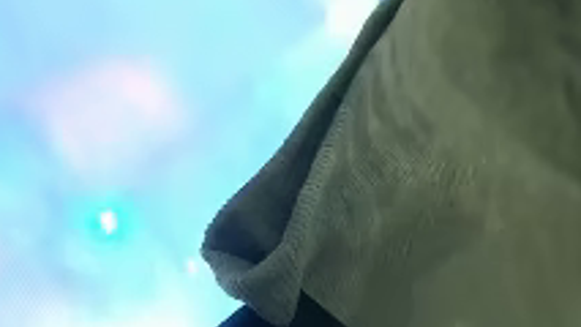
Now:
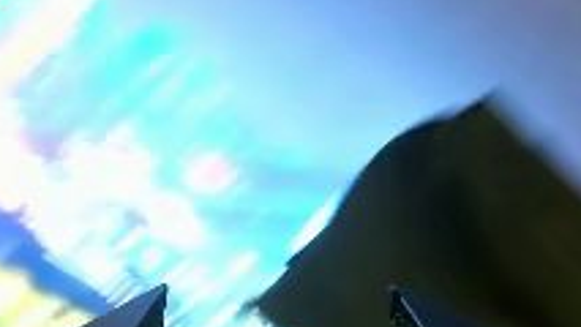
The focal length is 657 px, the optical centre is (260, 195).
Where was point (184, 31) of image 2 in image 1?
out of view
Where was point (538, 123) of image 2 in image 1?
out of view
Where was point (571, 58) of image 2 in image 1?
out of view
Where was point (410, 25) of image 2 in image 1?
out of view
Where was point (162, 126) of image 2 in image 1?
out of view
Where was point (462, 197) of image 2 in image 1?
out of view
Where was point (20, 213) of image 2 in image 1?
out of view
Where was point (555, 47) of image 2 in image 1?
out of view
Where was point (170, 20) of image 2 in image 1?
out of view
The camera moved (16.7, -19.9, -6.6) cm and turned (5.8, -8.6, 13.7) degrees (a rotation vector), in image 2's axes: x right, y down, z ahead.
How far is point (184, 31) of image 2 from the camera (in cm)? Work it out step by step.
Same point in image 1: out of view, so can't triangulate
Estimated depth ≈ 37.1 cm
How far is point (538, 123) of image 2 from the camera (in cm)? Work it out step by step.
Same point in image 1: out of view, so can't triangulate
Estimated depth ≈ 39.6 cm
